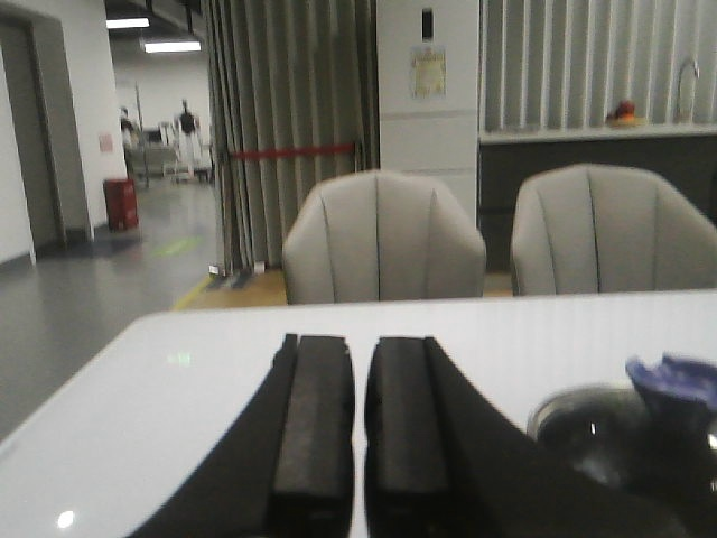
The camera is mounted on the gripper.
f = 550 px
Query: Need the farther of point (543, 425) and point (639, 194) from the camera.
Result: Point (639, 194)
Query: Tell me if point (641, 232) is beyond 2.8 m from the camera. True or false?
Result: False
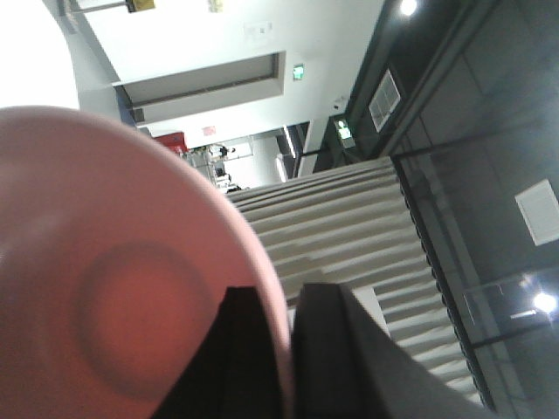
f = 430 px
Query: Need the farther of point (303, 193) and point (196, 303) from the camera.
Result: Point (303, 193)
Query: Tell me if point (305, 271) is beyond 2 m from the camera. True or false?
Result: True
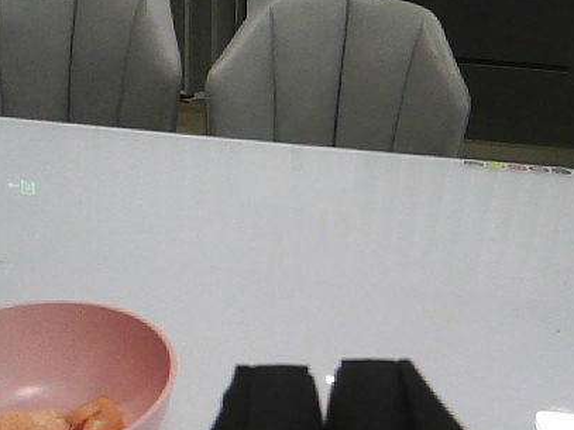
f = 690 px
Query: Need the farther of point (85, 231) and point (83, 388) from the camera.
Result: Point (85, 231)
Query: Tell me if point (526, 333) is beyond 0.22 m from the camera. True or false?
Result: True
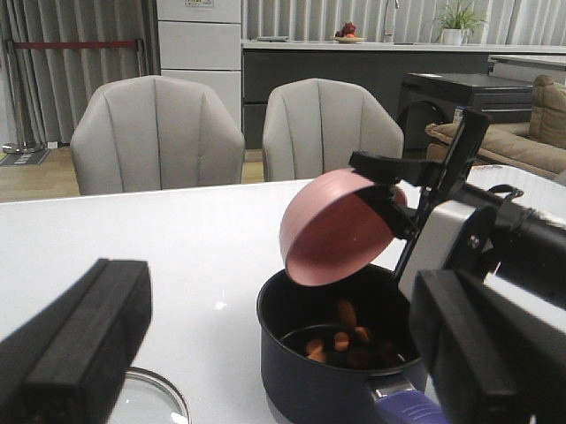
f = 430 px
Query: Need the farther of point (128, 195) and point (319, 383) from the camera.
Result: Point (128, 195)
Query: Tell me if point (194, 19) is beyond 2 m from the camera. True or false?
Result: True
